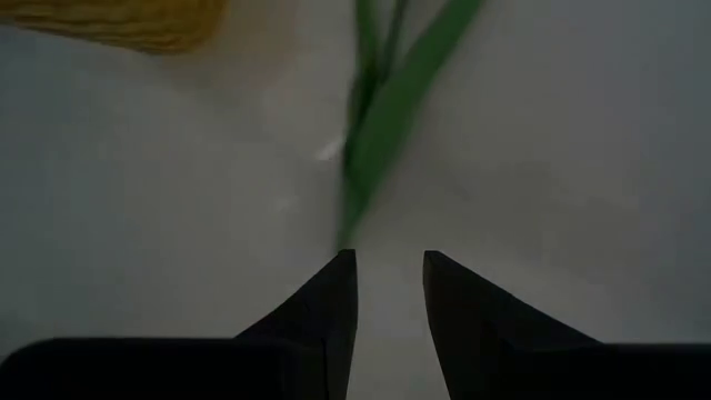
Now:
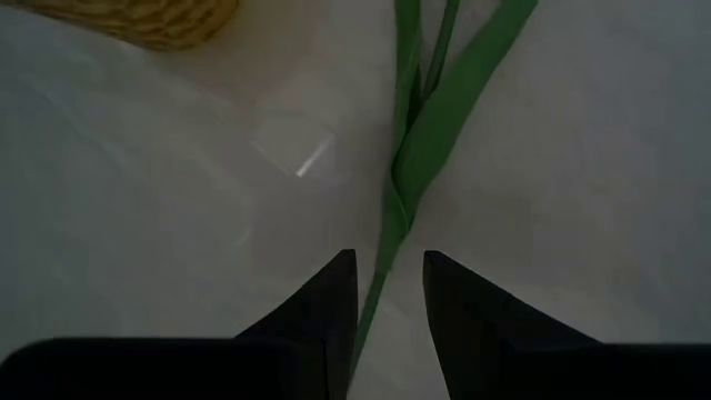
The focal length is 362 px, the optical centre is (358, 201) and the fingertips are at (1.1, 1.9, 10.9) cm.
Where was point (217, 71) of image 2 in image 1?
[209, 70]
